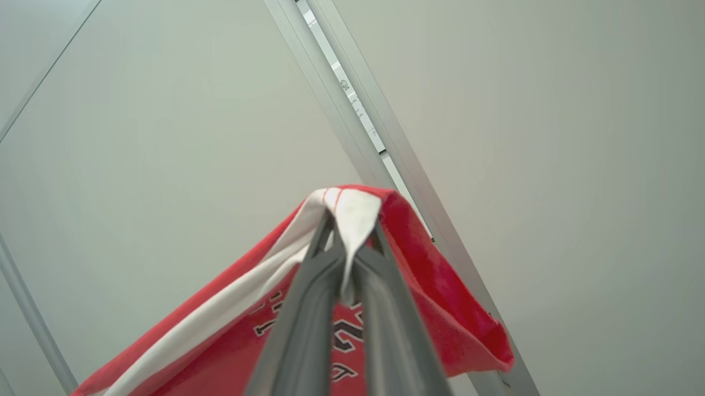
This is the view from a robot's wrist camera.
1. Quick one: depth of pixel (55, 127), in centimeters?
approximately 59.3 cm
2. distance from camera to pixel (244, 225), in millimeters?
approximately 497 mm
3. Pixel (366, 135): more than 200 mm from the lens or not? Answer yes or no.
yes
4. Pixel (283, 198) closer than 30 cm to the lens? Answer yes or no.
no
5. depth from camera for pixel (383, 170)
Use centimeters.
approximately 42.5 cm
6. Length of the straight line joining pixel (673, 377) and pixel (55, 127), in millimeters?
approximately 1063 mm
